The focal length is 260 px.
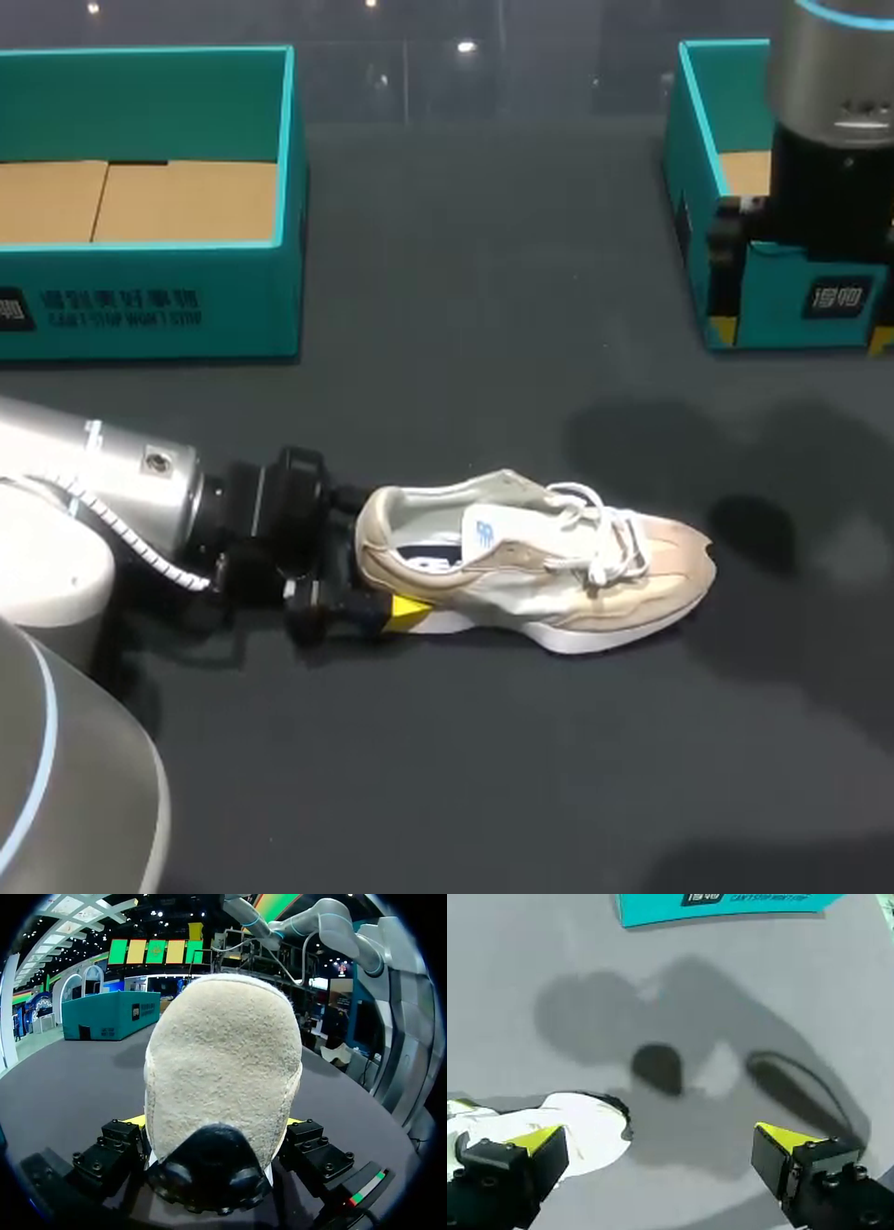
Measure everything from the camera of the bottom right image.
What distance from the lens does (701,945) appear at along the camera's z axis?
1.144 ft

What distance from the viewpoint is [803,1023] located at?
37.8cm

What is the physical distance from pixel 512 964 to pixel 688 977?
26.0cm

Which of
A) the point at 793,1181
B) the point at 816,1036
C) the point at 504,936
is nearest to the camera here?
the point at 793,1181

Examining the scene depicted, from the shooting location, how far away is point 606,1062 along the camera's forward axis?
342mm

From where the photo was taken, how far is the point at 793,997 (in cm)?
37.3

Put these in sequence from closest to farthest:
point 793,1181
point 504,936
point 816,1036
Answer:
point 793,1181, point 504,936, point 816,1036

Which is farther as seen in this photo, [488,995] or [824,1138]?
[824,1138]

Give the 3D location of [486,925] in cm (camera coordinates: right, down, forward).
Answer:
(-29.4, -21.1, 30.0)

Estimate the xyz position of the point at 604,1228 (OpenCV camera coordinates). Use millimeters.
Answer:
(-103, 274, 355)

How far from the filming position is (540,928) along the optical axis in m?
0.315

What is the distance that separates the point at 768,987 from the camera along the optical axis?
0.366 metres

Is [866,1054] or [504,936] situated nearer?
[504,936]

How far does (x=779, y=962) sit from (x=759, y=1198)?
39.0 centimetres

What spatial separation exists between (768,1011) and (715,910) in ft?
0.554

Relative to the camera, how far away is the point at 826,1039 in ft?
1.269

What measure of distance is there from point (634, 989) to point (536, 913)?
0.658ft

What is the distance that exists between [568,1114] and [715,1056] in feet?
0.681

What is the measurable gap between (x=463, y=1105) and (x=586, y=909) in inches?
13.40

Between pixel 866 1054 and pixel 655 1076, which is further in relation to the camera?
pixel 866 1054

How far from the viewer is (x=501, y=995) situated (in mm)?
315

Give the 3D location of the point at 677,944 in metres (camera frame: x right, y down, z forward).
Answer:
(0.011, -0.166, 0.344)

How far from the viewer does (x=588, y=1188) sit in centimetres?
34.9
